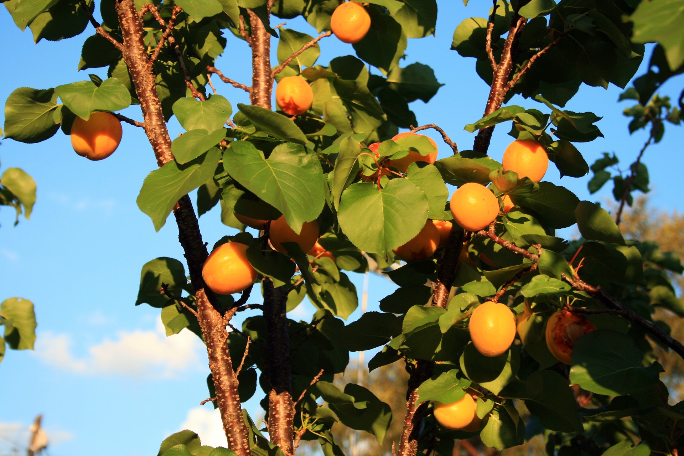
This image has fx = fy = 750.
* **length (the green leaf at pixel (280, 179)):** 9.0 cm
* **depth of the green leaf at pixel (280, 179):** 61.3 cm
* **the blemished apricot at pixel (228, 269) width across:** 4.3 cm
